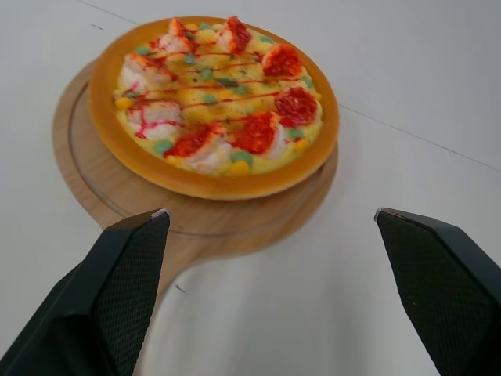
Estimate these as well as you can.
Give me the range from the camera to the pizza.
0.199 metres from the camera.
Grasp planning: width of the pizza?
About 0.138 metres across.
